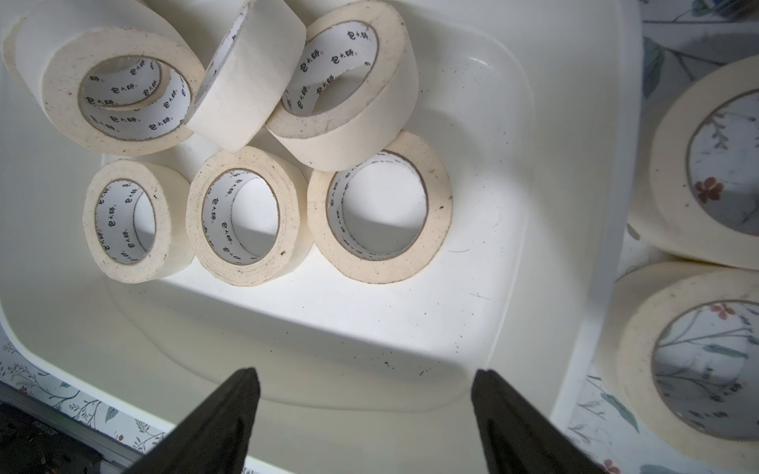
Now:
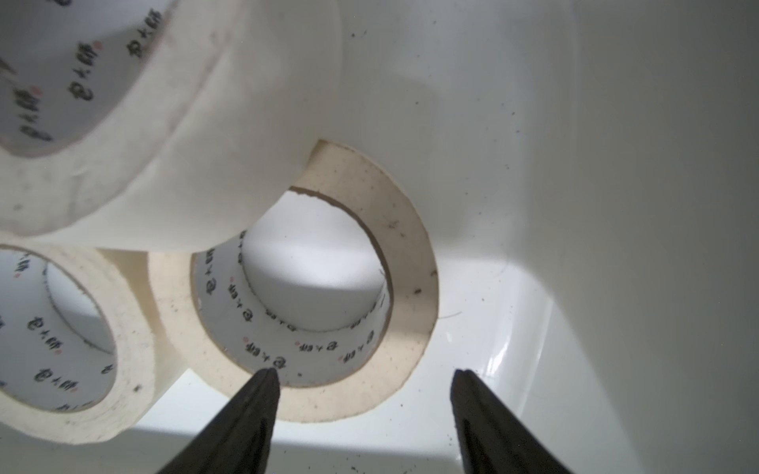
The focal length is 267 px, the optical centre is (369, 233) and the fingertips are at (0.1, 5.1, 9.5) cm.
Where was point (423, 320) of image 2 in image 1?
[442, 224]
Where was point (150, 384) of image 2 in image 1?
[290, 251]
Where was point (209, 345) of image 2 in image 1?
[327, 229]
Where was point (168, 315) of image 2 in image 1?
[311, 210]
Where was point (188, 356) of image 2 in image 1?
[315, 235]
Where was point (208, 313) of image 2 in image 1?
[329, 215]
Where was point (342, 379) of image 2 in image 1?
[395, 257]
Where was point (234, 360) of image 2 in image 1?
[338, 240]
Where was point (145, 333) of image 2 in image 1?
[296, 220]
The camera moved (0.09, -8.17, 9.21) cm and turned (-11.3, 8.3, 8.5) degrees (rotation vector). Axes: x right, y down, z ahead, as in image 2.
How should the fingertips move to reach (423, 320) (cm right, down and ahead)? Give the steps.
Same point in image 1: (442, 224)
Lens distortion: small
Corrected for the turn = (442, 224) rotated by (11.3, -8.3, -8.5) degrees = (397, 163)
Parallax in y = 163 - 320 = -157 px
Pixels from centre = 163 - 233 = -70 px
Depth = (focal length * move down - pixels from centre * move ahead) / parallax = (267 * (-8.17) - (-70) * 9.21) / (-157) = (-2181.39 - (-644.7)) / (-157) = -1536.69 / (-157) = 9.8 cm
Right of the camera: about 2.0 cm
Down from the camera: about 3.0 cm
Offset = (right, down, depth) - fingertips = (2.0, 3.0, 9.8) - (0.1, 5.1, 9.5) = (1.9, -2.1, 0.3) cm
Between the fingers? maybe
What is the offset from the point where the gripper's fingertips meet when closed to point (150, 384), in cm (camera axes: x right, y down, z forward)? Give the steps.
Same point in image 1: (290, 251)
Lens distortion: small
Corrected for the turn = (290, 251) rotated by (11.3, -8.3, -8.5) degrees = (245, 213)
Parallax in y = 213 - 384 = -171 px
Pixels from centre = 213 - 233 = -20 px
Depth = (focal length * move down - pixels from centre * move ahead) / parallax = (267 * (-8.17) - (-20) * 9.21) / (-171) = (-2181.39 - (-184.2)) / (-171) = -1997.19 / (-171) = 11.7 cm
Right of the camera: about -9.6 cm
Down from the camera: about 6.2 cm
Offset = (right, down, depth) - fingertips = (-9.6, 6.2, 11.7) - (0.1, 5.1, 9.5) = (-9.7, 1.1, 2.2) cm
Between the fingers? no
